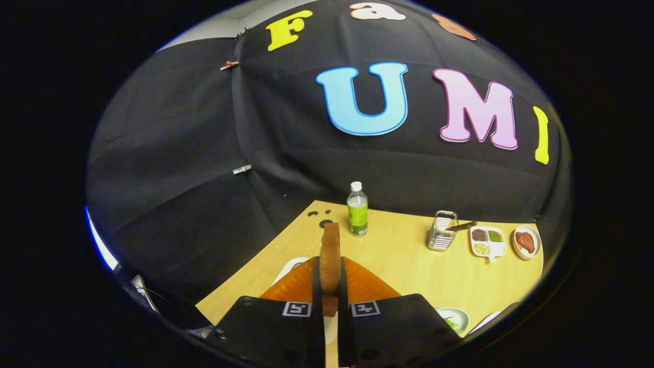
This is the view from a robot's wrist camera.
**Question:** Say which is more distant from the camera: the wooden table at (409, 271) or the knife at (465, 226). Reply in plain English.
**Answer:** Out of the wooden table at (409, 271) and the knife at (465, 226), the one further from the camera is the wooden table.

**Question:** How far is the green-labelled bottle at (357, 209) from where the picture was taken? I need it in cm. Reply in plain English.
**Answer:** In this image, the depth of the green-labelled bottle at (357, 209) is roughly 49.8 cm.

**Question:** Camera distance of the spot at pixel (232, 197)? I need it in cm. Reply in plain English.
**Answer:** From where the picture was taken, the spot at pixel (232, 197) is about 72.5 cm away.

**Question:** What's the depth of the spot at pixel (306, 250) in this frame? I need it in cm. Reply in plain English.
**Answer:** The camera is separated from the spot at pixel (306, 250) by 51.9 cm.

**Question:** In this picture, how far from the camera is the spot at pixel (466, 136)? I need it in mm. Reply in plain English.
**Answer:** The camera is separated from the spot at pixel (466, 136) by 410 mm.

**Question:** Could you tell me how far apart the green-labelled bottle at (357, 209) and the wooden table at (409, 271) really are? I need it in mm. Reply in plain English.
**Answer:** A straight line from the green-labelled bottle at (357, 209) to the wooden table at (409, 271) would be 261 mm long.

